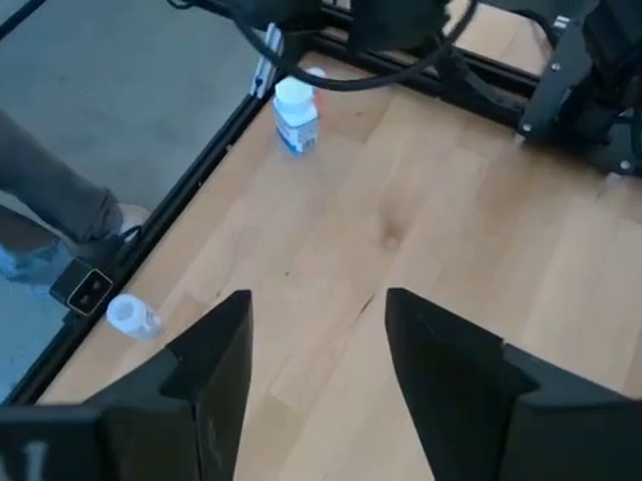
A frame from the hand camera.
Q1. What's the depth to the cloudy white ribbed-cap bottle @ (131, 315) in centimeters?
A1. 39.6 cm

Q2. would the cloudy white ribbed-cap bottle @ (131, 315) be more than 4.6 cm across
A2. no

